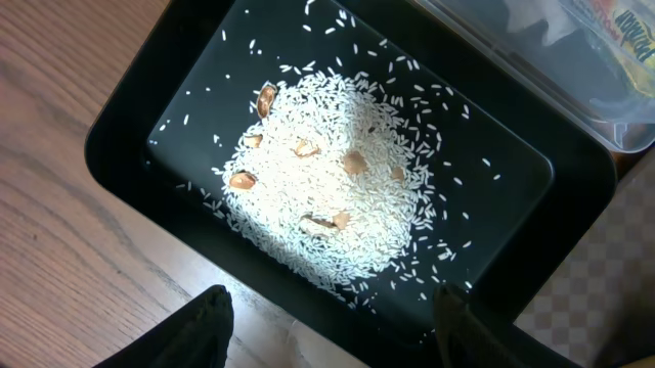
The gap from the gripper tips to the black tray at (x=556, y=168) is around 21.0 cm.
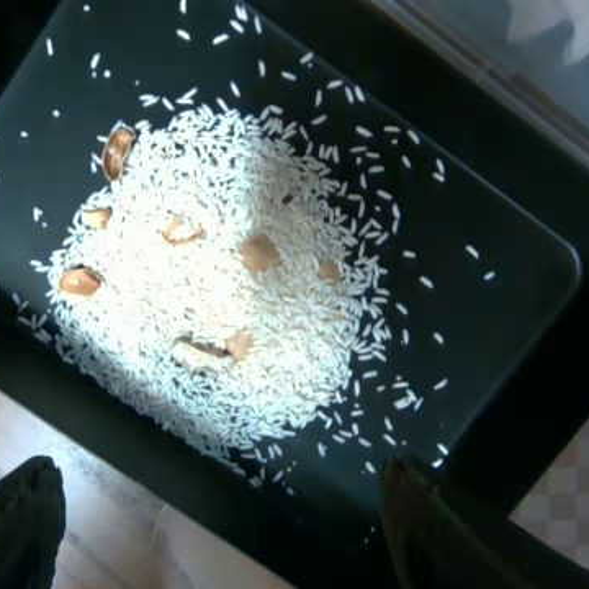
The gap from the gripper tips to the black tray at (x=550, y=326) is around 20.0 cm.
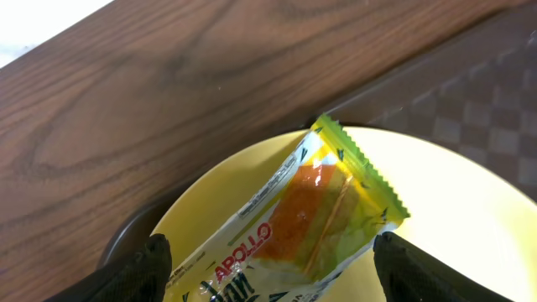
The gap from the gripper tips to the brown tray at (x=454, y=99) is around 12.7 cm.
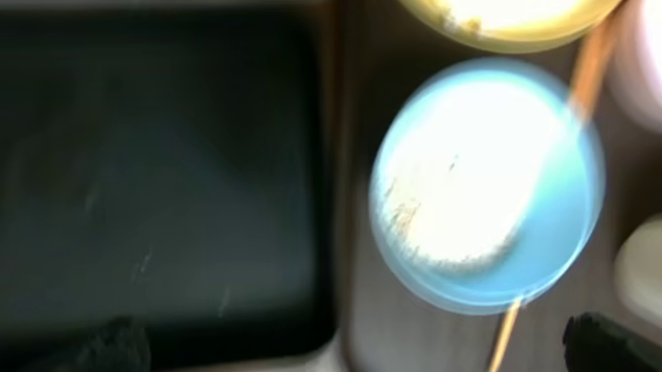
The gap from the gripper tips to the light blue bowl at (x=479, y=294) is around 17.2 cm.
